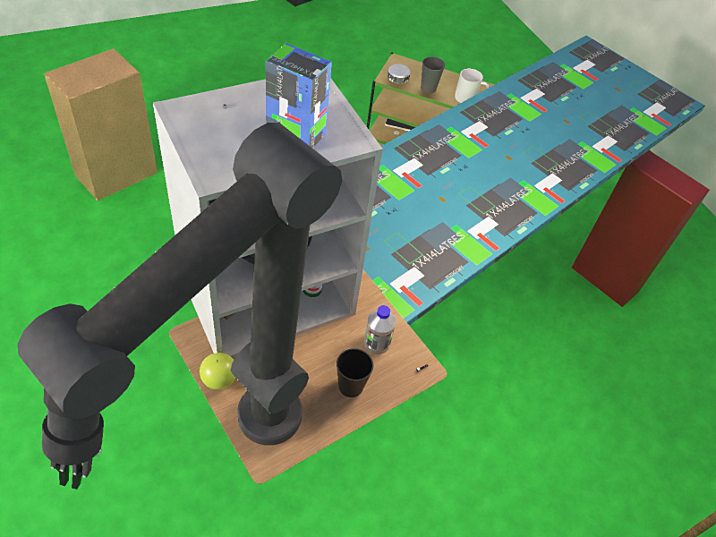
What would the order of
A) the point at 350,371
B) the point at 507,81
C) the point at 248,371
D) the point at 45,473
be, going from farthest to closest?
1. the point at 507,81
2. the point at 45,473
3. the point at 350,371
4. the point at 248,371

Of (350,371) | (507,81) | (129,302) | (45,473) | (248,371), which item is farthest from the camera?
(507,81)

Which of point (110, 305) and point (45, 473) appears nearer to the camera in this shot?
point (110, 305)

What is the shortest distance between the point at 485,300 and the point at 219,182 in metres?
1.850

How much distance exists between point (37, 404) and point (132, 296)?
172.3 cm

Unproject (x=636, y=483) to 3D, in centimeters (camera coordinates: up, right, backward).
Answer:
(-75.7, 98.1, -240.6)

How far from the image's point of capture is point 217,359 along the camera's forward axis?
1.515 metres

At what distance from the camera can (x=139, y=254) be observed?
111.29 inches

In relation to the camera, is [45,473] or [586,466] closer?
[45,473]

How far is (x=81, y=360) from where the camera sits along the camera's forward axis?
2.901 ft

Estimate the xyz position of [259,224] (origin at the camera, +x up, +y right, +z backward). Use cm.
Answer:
(6.2, -13.6, -95.2)

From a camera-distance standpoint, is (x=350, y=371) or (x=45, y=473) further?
(x=45, y=473)

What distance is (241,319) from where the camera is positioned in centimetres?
165.9

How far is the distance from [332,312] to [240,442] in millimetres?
395

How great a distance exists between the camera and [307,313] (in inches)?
66.53

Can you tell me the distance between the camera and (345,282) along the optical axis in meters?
1.675

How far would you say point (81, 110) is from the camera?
2.634 metres

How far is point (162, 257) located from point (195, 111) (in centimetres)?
47.8

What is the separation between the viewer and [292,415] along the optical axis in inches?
58.72

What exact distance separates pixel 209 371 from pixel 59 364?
627 mm

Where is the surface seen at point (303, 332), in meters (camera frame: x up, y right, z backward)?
(-0.156, -0.132, -1.668)

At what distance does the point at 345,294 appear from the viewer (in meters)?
1.697

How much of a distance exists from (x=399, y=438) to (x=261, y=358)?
1.276 metres
